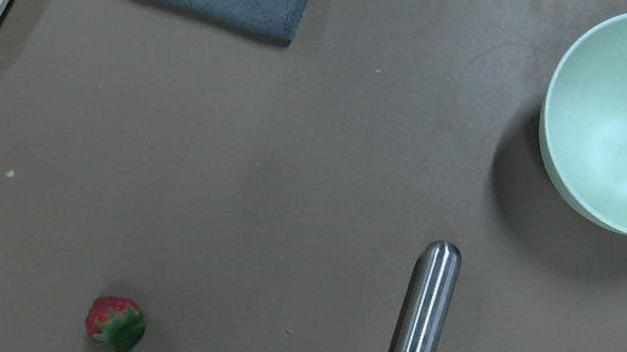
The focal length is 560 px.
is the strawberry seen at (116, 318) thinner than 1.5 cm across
Nope.
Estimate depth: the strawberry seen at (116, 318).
13 in.
